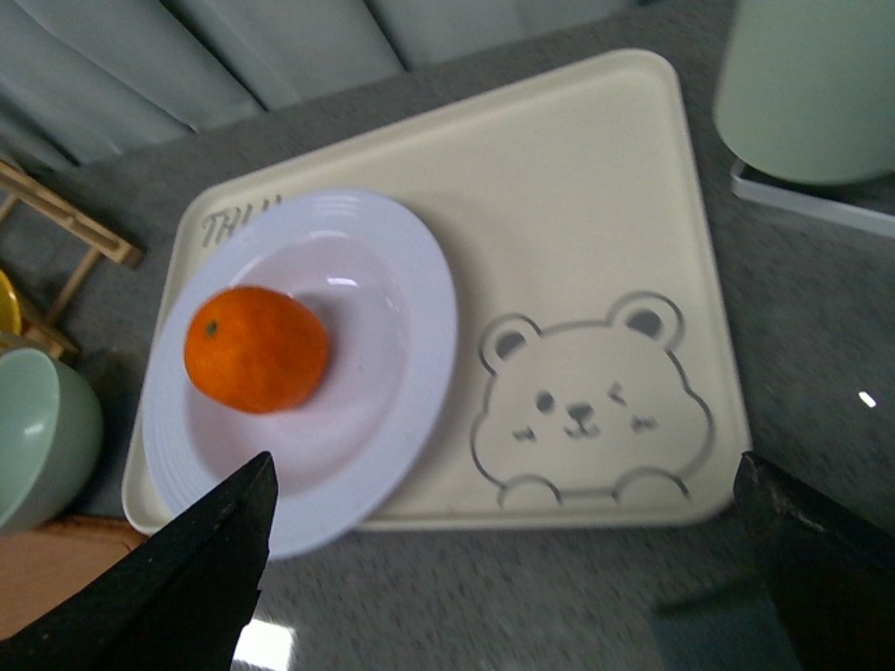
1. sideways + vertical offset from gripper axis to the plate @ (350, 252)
Left by 7.2 cm, down by 6.0 cm.
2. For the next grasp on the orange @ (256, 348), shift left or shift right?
Left.
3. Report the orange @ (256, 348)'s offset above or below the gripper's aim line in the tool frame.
Down by 8.0 cm.
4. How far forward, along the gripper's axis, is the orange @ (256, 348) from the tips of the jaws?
17.6 cm.
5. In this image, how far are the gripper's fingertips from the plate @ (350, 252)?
27.9 cm.
